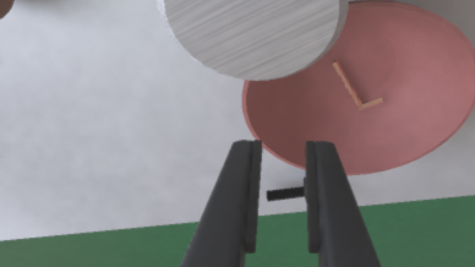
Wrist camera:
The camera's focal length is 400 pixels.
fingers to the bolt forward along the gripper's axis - 15.5 cm.
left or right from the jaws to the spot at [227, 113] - Left.
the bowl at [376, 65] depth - 30.7 cm.
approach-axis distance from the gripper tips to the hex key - 15.9 cm.
